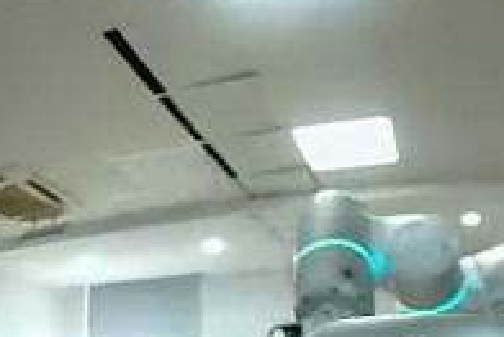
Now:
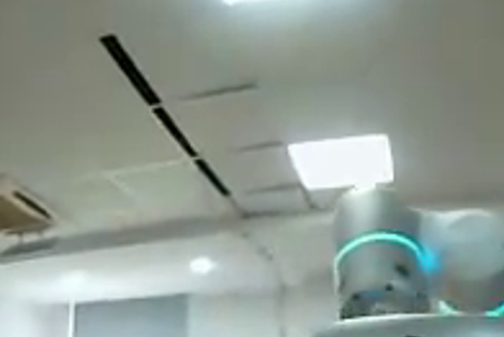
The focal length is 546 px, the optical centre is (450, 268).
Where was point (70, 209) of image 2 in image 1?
[82, 195]
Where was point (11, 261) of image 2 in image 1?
[26, 246]
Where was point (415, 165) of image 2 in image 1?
[418, 147]
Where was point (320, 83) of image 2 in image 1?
[321, 69]
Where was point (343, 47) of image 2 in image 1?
[341, 35]
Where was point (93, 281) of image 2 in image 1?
[107, 263]
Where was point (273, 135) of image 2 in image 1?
[278, 119]
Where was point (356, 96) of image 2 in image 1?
[357, 81]
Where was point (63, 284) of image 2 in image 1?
[77, 266]
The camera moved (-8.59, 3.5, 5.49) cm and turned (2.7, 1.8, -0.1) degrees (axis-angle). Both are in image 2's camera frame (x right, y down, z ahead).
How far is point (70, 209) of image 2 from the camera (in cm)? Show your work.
Same point in image 1: (82, 195)
Lens distortion: too large to triangulate
Depth by eye ~ 327.4 cm
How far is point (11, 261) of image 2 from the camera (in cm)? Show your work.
Same point in image 1: (26, 246)
Lens distortion: too large to triangulate
Depth by eye ~ 356.1 cm
